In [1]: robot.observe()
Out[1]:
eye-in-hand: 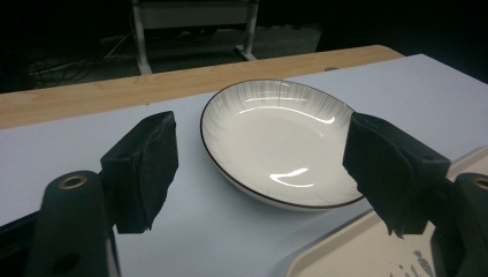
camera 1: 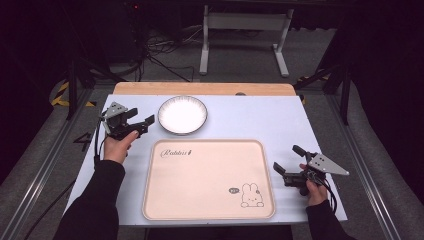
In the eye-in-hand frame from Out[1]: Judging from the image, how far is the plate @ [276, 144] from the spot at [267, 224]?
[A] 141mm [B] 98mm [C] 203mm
B

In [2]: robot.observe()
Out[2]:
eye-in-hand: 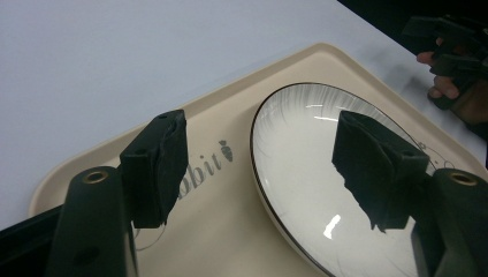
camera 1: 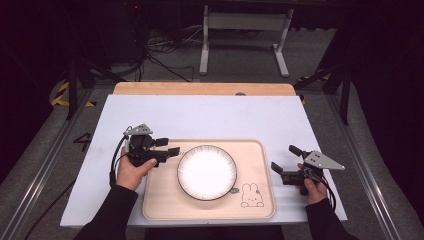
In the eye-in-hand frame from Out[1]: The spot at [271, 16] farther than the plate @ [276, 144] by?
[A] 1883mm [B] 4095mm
A

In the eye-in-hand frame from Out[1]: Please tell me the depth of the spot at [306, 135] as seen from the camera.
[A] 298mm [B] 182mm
A

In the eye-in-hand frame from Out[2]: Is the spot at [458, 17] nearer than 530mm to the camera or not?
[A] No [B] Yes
B

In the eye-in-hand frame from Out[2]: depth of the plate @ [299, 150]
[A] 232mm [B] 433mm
A

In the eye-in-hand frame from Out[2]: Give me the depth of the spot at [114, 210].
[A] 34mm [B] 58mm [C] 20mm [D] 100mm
B

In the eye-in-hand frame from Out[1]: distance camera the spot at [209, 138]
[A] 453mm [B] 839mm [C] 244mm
C

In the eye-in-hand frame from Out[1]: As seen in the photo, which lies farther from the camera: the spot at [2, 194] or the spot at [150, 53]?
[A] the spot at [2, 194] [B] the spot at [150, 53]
B

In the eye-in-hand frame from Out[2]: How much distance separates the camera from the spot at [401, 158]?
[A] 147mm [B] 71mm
B

